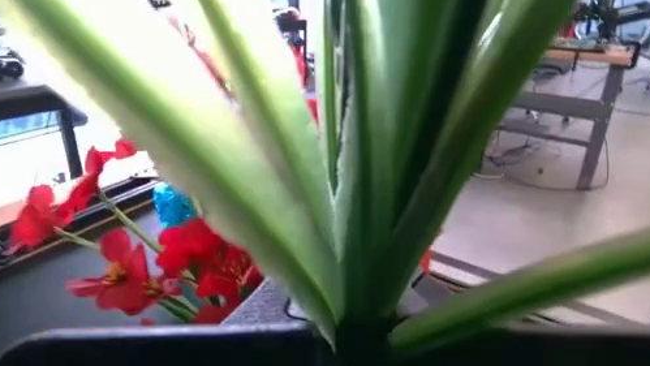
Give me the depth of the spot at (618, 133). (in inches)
Depth: 150.4 in.

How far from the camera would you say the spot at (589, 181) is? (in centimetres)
The camera is 290.7 cm from the spot at (589, 181).

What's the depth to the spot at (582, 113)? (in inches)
Roughly 108.4 in from the viewpoint.

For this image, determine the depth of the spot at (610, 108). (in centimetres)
Estimated at 267.3 cm.

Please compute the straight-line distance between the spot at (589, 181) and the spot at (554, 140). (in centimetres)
approx 37.0 cm

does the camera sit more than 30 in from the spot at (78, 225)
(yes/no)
no

